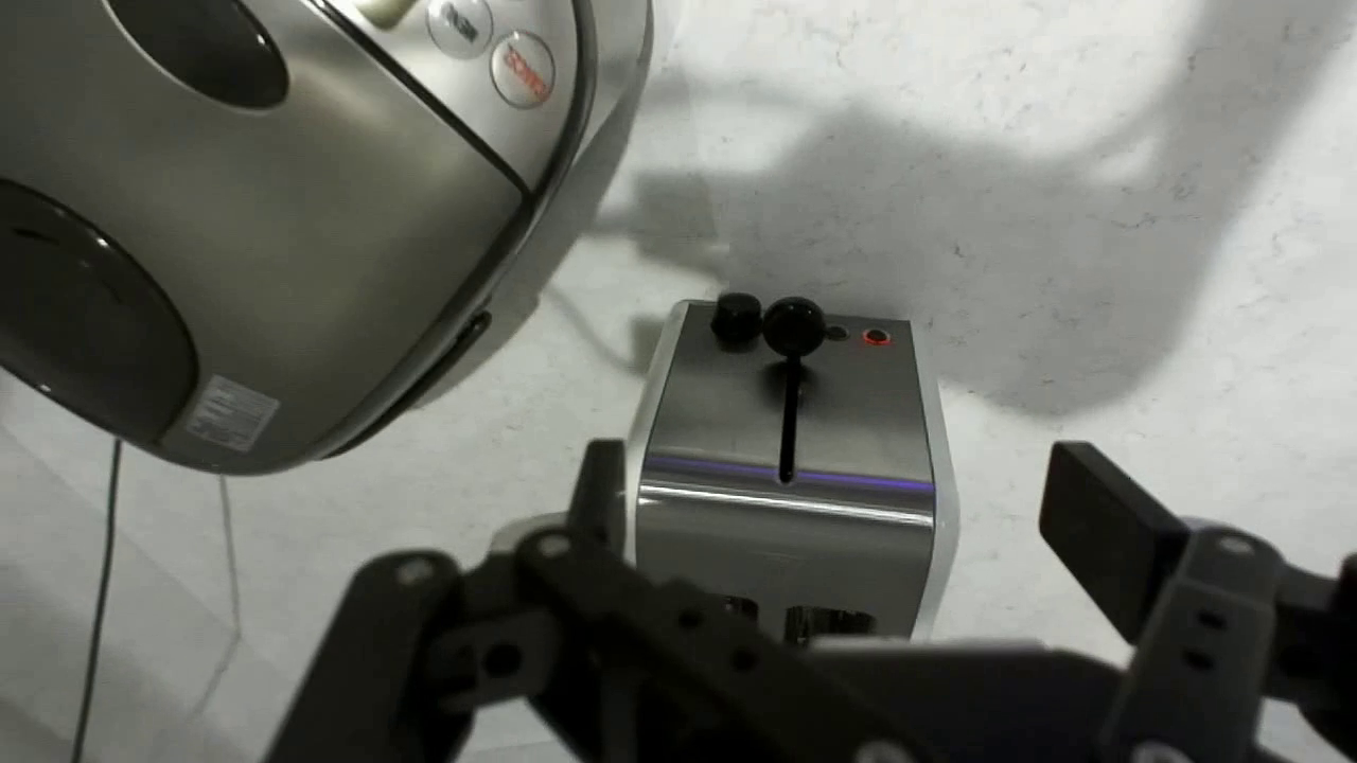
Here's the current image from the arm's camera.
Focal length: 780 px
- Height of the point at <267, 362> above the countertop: 204 mm
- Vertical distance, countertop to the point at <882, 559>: 186 mm
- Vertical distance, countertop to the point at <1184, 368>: 0 mm
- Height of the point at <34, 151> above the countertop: 214 mm
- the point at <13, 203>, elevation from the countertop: 216 mm
